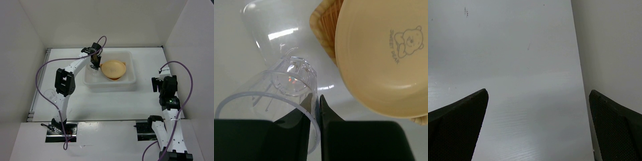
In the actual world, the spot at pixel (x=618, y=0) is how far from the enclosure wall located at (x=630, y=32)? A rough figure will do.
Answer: 7 centimeters.
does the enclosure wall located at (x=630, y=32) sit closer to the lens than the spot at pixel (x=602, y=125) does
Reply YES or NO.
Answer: NO.
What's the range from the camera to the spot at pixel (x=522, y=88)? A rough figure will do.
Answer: 34 centimeters.
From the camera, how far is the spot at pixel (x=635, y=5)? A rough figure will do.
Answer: 29 centimeters.
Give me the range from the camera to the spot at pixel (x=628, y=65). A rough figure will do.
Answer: 32 centimeters.
